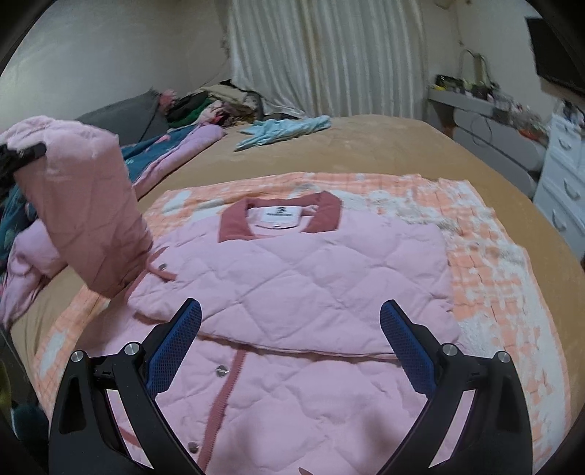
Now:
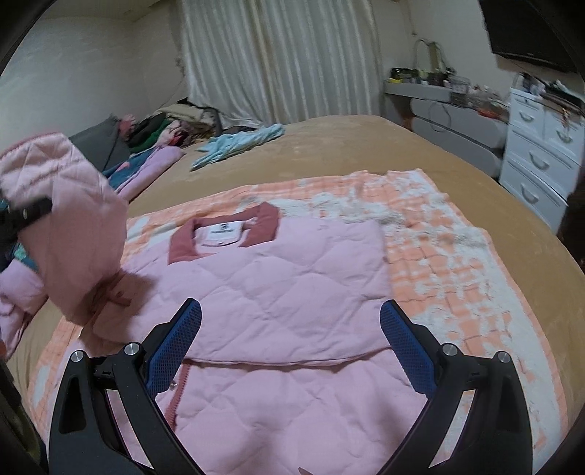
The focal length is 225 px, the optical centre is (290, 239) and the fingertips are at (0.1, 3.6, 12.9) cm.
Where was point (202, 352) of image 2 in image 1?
[266, 338]
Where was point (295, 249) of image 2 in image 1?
[366, 241]
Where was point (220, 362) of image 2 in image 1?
[287, 350]
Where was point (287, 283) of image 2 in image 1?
[360, 274]
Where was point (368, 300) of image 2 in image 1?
[434, 299]
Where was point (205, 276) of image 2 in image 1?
[268, 257]
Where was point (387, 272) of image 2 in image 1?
[450, 275]
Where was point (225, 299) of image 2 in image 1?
[294, 284]
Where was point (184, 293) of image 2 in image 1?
[245, 274]
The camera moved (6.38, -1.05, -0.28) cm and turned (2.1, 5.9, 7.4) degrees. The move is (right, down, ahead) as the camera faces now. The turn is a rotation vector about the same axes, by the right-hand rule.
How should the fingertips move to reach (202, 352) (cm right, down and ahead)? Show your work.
Match in image 1: (266, 338)
Lens distortion: too large to triangulate
Depth ≈ 21.3 cm
Right of the camera ≈ -9.8 cm
Down from the camera ≈ 12.5 cm
From the fingertips = (right, down, depth) - fingertips = (-9.8, 12.5, 21.3) - (0.1, 3.6, 12.9) = (-9.9, 8.9, 8.4) cm
Between the fingers? no
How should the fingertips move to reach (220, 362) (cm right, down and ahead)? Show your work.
Match in image 1: (287, 350)
Lens distortion: too large to triangulate
Depth ≈ 20.6 cm
Right of the camera ≈ -7.5 cm
Down from the camera ≈ 13.1 cm
From the fingertips = (right, down, depth) - fingertips = (-7.5, 13.1, 20.6) - (0.1, 3.6, 12.9) = (-7.6, 9.5, 7.7) cm
Between the fingers? no
